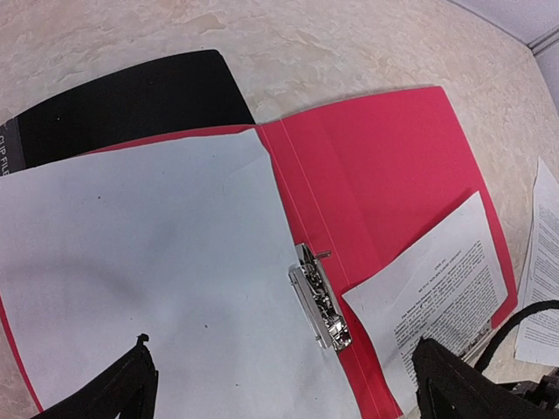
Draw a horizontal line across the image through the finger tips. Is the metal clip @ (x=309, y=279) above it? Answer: Yes
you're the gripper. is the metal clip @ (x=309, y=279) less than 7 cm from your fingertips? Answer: No
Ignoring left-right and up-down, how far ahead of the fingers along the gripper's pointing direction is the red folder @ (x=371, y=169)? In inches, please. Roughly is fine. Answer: 8 in
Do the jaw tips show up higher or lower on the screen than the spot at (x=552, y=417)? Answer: Higher
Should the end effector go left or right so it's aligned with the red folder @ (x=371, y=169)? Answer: Right
